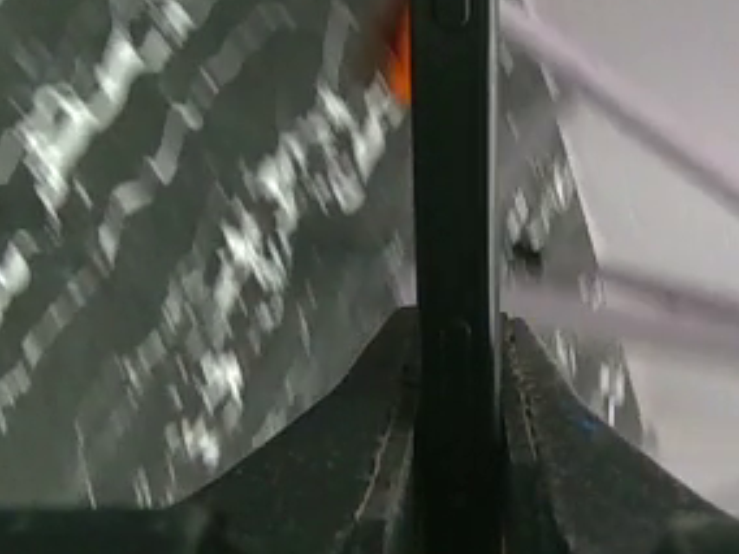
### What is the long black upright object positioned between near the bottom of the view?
It is between the two dark gripper fingers.

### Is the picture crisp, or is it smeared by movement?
Much of it is smeared by motion blur, especially the patterned surface in the background.

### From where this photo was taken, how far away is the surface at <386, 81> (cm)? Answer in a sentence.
The distance from the camera to the surface at <386, 81> is 49.7 centimetres.

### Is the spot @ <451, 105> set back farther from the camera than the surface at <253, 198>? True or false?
False

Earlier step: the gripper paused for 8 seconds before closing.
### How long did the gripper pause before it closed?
It paused for 8 seconds.

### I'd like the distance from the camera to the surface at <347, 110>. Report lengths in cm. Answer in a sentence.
Along the camera's viewing axis, the surface at <347, 110> is 47.2 centimetres out.

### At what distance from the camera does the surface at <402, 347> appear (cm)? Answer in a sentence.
The surface at <402, 347> lies at roughly 12.9 centimetres from the camera.

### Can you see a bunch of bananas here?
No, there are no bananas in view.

